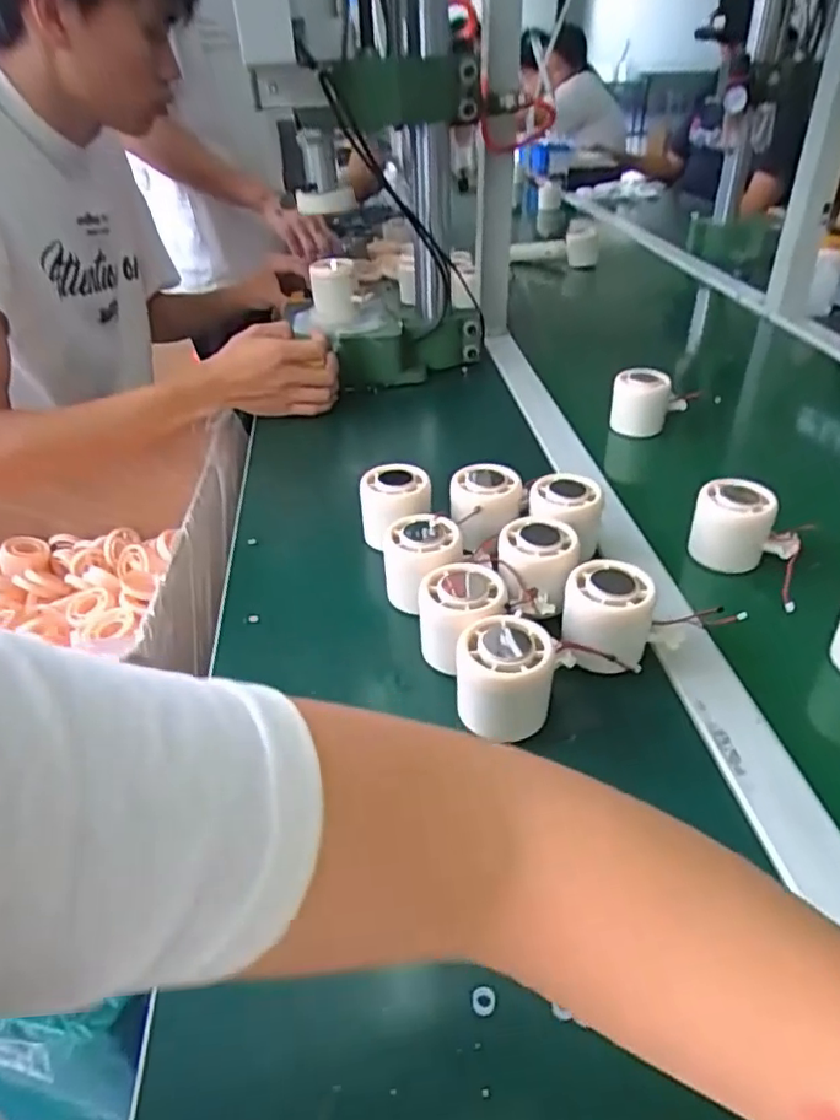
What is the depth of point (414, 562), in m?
0.486
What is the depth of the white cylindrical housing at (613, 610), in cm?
45.9
